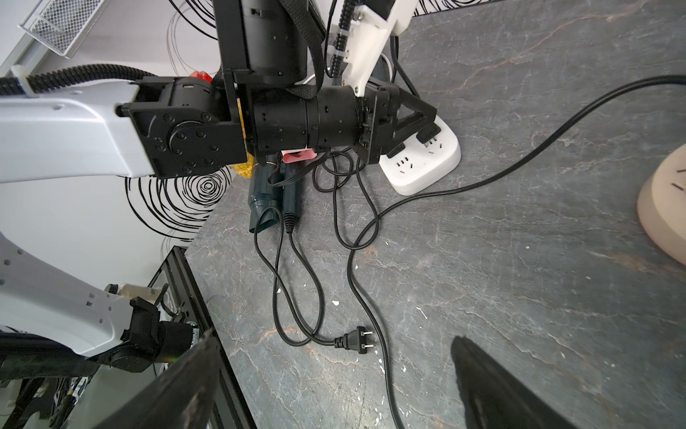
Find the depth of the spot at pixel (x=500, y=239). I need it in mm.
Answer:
256 mm
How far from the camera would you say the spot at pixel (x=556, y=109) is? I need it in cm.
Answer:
27.7 cm
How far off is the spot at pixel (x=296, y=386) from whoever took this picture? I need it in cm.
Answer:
31.6 cm
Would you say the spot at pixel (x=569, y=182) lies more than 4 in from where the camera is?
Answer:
yes
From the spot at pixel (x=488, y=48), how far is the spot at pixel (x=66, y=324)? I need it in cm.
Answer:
66.9 cm
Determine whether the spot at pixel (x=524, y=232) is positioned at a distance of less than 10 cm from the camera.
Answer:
no
